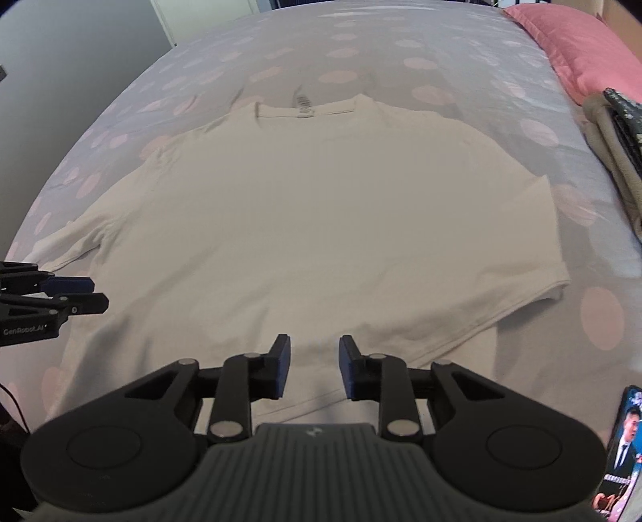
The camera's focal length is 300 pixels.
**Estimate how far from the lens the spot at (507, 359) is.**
about 20.3 centimetres

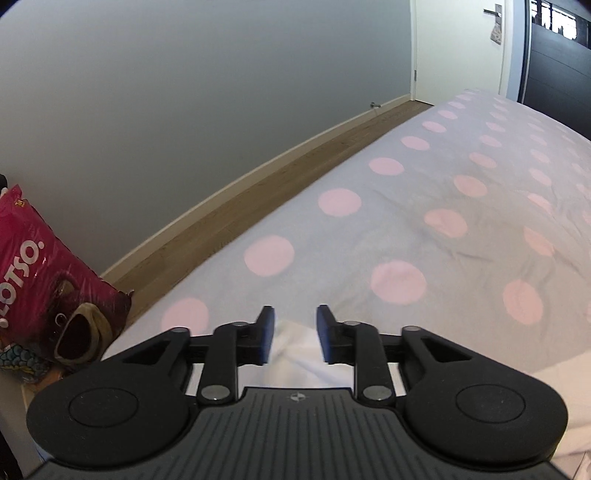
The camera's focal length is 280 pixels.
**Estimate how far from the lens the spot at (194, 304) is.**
about 35.0 centimetres

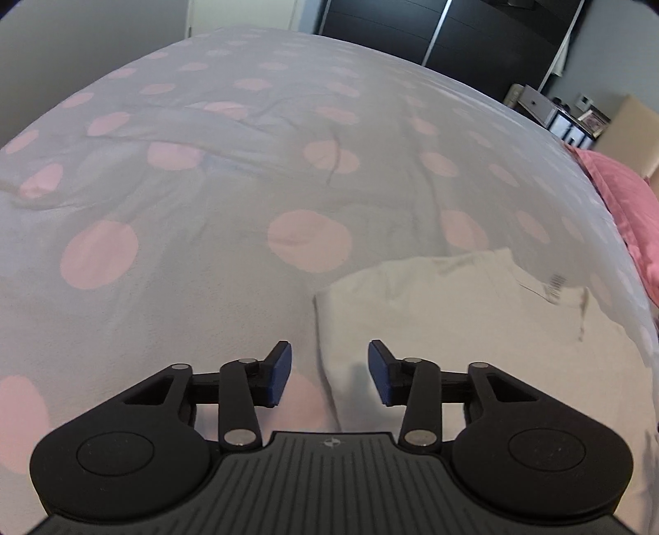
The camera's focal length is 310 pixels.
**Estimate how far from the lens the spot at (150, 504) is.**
about 3.6 centimetres

